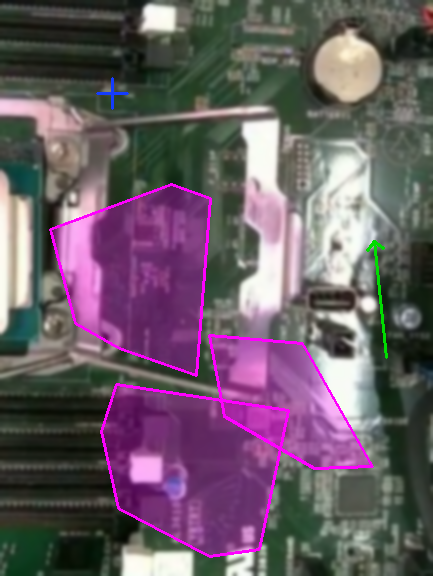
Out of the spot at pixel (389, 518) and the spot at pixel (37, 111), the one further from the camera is the spot at pixel (389, 518).
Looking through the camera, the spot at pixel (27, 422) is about 17.0 centimeters away.
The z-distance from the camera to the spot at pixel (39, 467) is 17.0 centimeters.
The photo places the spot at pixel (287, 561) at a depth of 18.6 centimeters.
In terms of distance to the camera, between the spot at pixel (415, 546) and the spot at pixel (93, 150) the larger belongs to the spot at pixel (415, 546).
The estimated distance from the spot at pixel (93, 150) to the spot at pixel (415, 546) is 14.8 centimeters.
